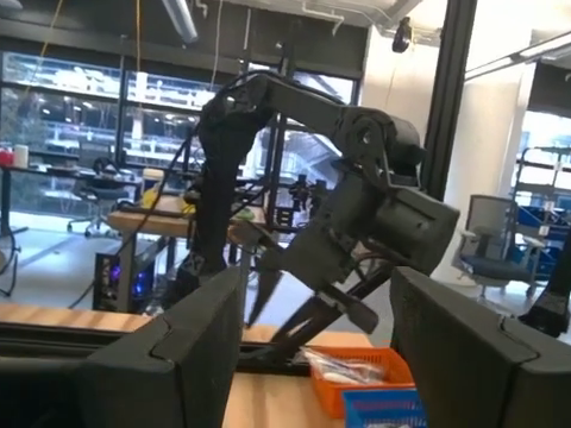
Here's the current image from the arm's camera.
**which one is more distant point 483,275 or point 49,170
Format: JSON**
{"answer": "point 49,170"}

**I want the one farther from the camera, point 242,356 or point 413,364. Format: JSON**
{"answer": "point 242,356"}

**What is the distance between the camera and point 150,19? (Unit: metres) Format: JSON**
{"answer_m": 4.06}

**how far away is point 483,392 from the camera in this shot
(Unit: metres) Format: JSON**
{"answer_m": 0.06}

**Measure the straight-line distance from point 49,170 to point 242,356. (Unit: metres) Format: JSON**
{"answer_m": 4.07}

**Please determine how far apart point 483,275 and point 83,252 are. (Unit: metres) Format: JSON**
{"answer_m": 3.75}

